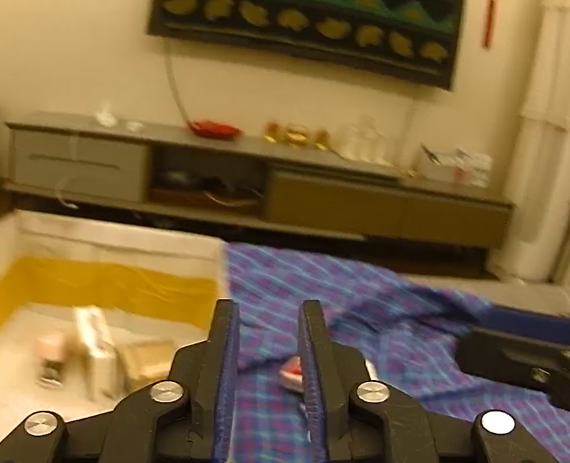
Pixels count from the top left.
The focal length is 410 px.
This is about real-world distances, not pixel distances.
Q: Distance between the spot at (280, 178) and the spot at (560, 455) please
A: 1.37 meters
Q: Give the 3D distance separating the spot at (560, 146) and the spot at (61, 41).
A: 2.40 meters
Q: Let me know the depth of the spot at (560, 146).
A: 1.61 meters
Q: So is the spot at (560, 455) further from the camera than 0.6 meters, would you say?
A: No
